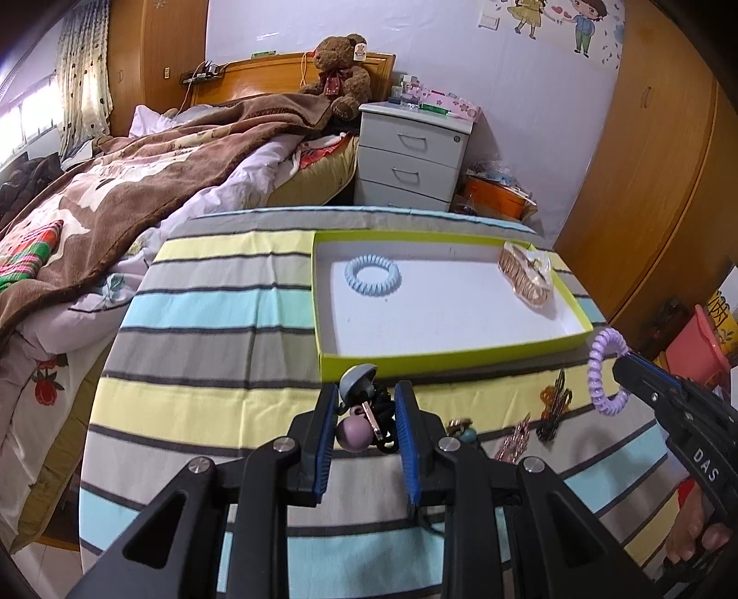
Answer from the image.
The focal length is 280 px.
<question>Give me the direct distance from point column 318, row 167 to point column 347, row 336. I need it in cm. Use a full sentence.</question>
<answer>A string stretched from point column 318, row 167 to point column 347, row 336 would measure 80.5 cm.</answer>
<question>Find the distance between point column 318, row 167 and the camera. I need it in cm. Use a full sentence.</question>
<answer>In camera coordinates, point column 318, row 167 has a depth of 83.7 cm.</answer>
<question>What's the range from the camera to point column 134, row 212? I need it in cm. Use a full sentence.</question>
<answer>Point column 134, row 212 sits 41.7 cm from the camera.</answer>
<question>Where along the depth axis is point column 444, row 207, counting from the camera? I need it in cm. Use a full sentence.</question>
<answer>From where the picture was taken, point column 444, row 207 is about 99.0 cm away.</answer>
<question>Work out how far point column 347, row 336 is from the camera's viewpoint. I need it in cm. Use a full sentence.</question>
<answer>Point column 347, row 336 has a depth from the camera of 23.1 cm.</answer>
